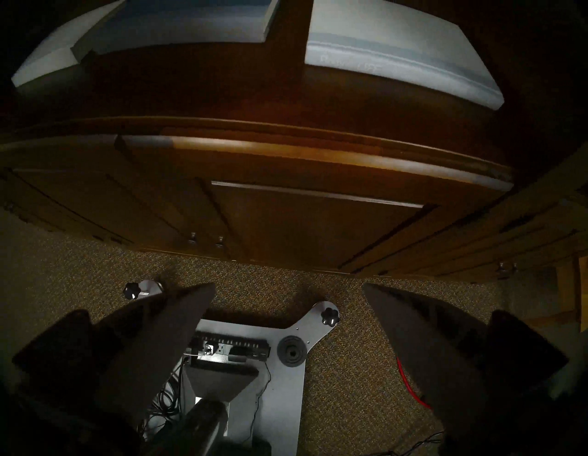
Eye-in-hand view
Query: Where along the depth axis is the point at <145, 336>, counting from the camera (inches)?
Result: 2.5 in.
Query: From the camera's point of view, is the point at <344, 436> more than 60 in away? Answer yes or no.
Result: No.
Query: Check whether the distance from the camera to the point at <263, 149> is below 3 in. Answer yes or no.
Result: No.
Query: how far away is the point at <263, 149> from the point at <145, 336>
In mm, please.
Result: 173 mm.
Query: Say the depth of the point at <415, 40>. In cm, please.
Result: 22.4 cm.
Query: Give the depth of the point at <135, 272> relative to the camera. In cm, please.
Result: 88.1 cm.
